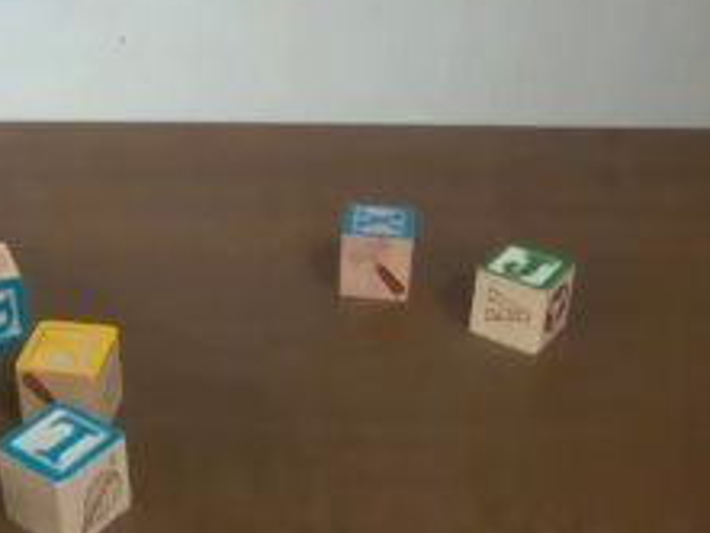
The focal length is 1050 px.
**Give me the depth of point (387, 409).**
40.2cm

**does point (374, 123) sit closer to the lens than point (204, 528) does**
no

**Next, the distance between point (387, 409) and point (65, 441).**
12.9cm

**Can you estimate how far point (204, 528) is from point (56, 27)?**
36.4cm

